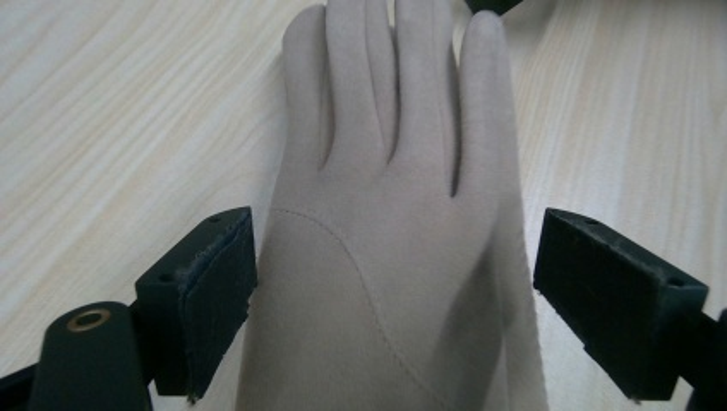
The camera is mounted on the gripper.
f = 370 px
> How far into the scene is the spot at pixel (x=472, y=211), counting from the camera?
It's about 12.4 cm away.
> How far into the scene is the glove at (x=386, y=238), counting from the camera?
It's about 11.3 cm away.
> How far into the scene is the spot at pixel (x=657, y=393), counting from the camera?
It's about 6.7 cm away.
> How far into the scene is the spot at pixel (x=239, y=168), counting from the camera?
It's about 15.2 cm away.
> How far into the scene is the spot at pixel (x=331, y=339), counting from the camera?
It's about 9.6 cm away.
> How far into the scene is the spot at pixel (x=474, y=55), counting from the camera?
It's about 16.6 cm away.
